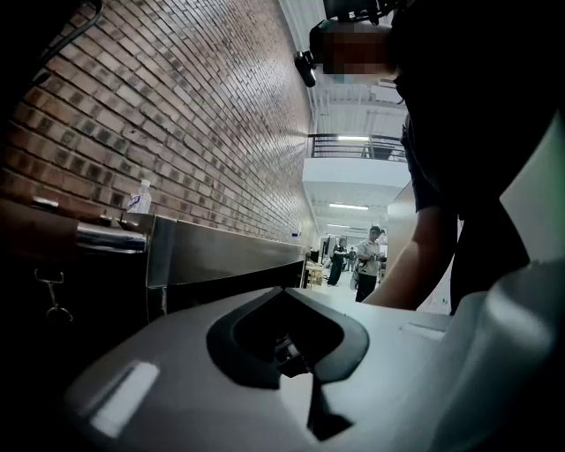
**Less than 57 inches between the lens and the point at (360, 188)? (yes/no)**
no

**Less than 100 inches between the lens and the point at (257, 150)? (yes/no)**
yes

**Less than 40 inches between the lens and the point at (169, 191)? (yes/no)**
yes

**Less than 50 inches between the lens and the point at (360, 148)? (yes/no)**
no

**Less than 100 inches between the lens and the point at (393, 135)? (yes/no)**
no

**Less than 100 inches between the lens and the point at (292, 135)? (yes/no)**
yes

